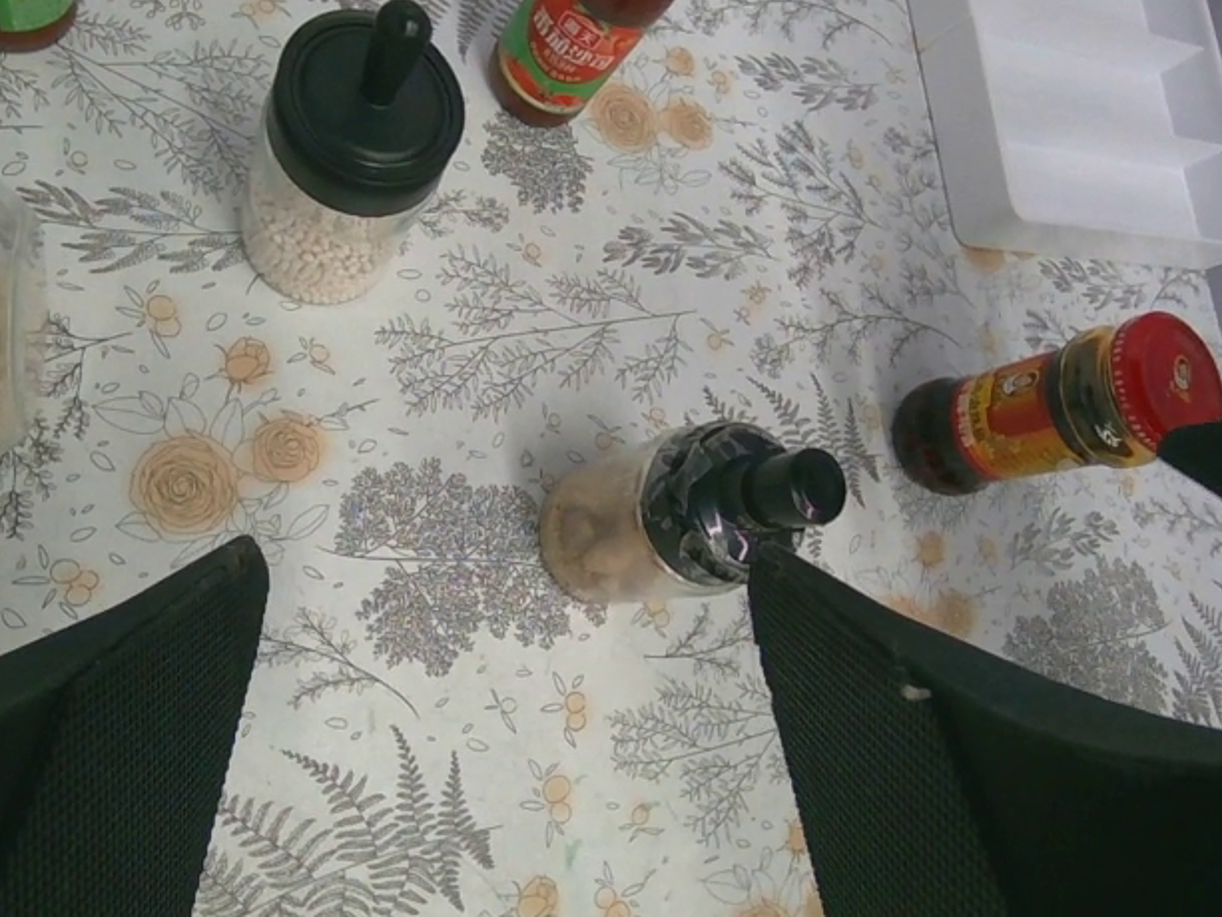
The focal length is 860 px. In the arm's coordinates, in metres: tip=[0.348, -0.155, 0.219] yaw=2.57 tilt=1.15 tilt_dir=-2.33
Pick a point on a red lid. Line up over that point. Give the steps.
Red lid: pixel (1167, 379)
Spot straight below the gripper: (301, 612)
Gap right in the picture: about 0.335 m
Gap up in the picture: about 0.100 m
Picture right, in the arm's axes = (cos(yaw), sin(yaw)) = (cos(2.57), sin(2.57)) = (-0.841, 0.541)
Picture up, in the arm's axes = (-sin(yaw), cos(yaw)) = (-0.541, -0.841)
Move = gap right * picture right + gap up * picture up = 0.335 * (-0.841, 0.541) + 0.100 * (-0.541, -0.841) = (-0.336, 0.097) m
Target = tip + move = (0.348, -0.155) + (-0.336, 0.097) = (0.012, -0.058) m
Distance to move = sqrt((-0.336)^2 + 0.097^2) = 0.350 m
Lined up before moving (within 0.02 m)? 0.350 >= 0.02, so no
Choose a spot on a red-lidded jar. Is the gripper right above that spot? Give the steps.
Red-lidded jar: pixel (1079, 407)
Spot straight below the gripper: (301, 612)
Gap right in the picture: about 0.316 m
Gap up in the picture: about 0.093 m
Picture right, in the arm's axes = (cos(yaw), sin(yaw)) = (cos(2.57), sin(2.57)) = (-0.841, 0.541)
Picture up, in the arm's axes = (-sin(yaw), cos(yaw)) = (-0.541, -0.841)
Move = gap right * picture right + gap up * picture up = 0.316 * (-0.841, 0.541) + 0.093 * (-0.541, -0.841) = (-0.316, 0.093) m
Target = tip + move = (0.348, -0.155) + (-0.316, 0.093) = (0.032, -0.062) m
Distance to move = sqrt((-0.316)^2 + 0.093^2) = 0.329 m
Lined up (within 0.02 m)? 0.329 >= 0.02, so no
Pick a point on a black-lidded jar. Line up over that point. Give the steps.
Black-lidded jar: pixel (361, 124)
Spot straight below the gripper: (301, 612)
Gap right in the picture: about -0.010 m, after correcting for the viewing angle (in raw pixels, the point is right of the landing spot)
Gap up in the picture: about 0.145 m
Picture right, in the arm's axes = (cos(yaw), sin(yaw)) = (cos(2.57), sin(2.57)) = (-0.841, 0.541)
Picture up, in the arm's axes = (-sin(yaw), cos(yaw)) = (-0.541, -0.841)
Move = gap right * picture right + gap up * picture up = -0.010 * (-0.841, 0.541) + 0.145 * (-0.541, -0.841) = (-0.070, -0.127) m
Target = tip + move = (0.348, -0.155) + (-0.070, -0.127) = (0.278, -0.282) m
Distance to move = sqrt((-0.070)^2 + (-0.127)^2) = 0.145 m
Lined up before moving (within 0.02 m)? 0.145 >= 0.02, so no
